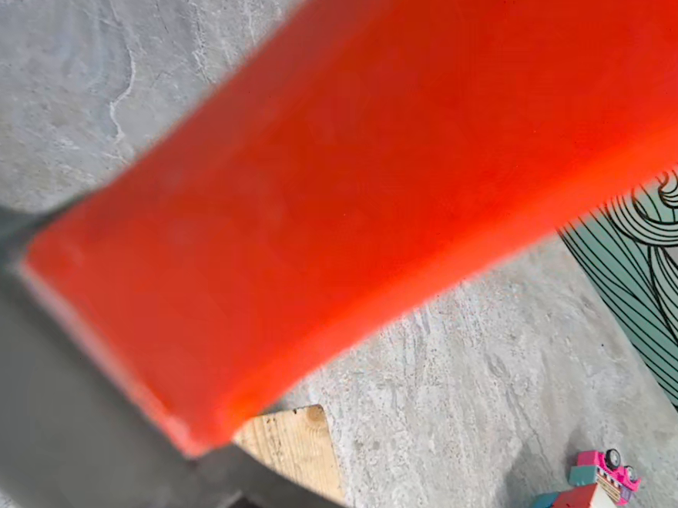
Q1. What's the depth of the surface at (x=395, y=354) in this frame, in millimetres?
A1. 361 millimetres

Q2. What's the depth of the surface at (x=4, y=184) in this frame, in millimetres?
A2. 279 millimetres

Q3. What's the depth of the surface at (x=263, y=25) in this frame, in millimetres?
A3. 430 millimetres

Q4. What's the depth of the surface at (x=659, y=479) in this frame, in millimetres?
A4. 453 millimetres

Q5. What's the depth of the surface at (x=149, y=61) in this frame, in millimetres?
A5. 357 millimetres

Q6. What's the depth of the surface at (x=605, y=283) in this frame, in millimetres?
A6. 591 millimetres

